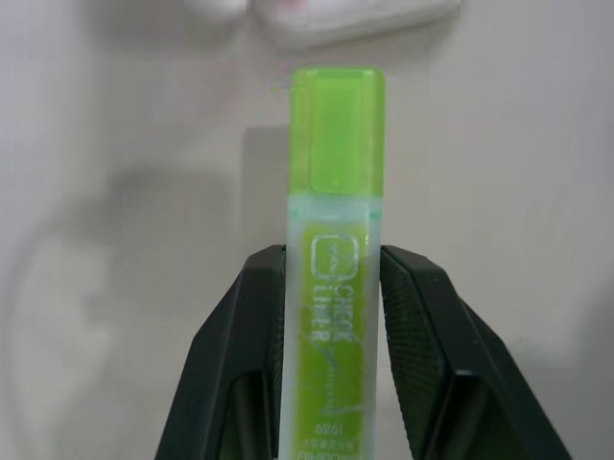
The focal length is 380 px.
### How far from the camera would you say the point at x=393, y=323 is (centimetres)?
8.5 cm

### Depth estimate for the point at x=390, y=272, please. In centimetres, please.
8.8 cm

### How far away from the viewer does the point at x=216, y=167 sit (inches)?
5.7 in

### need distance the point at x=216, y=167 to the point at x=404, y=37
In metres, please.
0.087 m

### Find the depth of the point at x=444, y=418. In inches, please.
2.5 in

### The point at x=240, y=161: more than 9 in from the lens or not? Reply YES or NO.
NO

